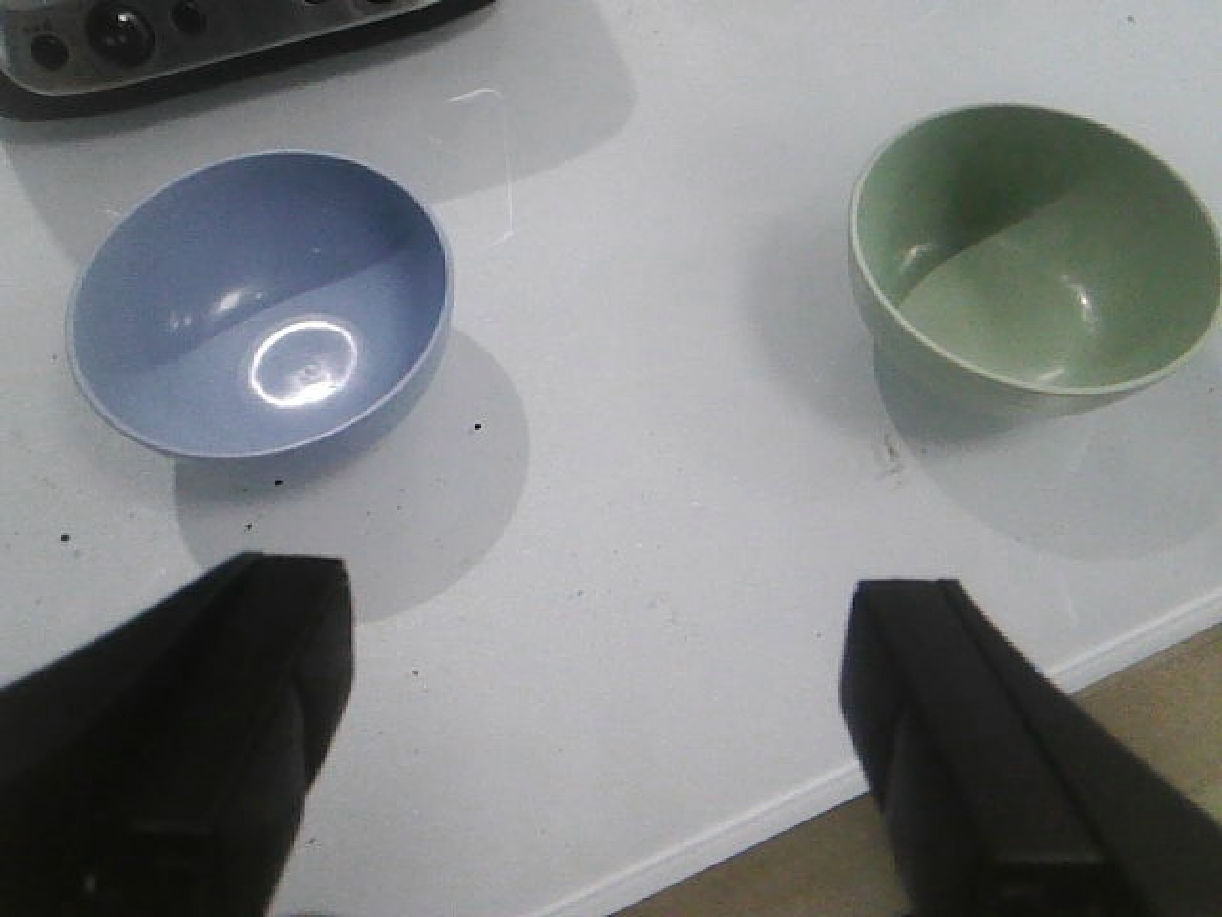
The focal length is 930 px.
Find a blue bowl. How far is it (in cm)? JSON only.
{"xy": [264, 304], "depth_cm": 39.3}
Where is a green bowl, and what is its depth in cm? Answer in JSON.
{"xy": [1037, 266], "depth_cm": 39.5}
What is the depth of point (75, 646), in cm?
32.9
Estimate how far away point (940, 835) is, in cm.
8.0
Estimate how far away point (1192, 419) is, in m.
0.369
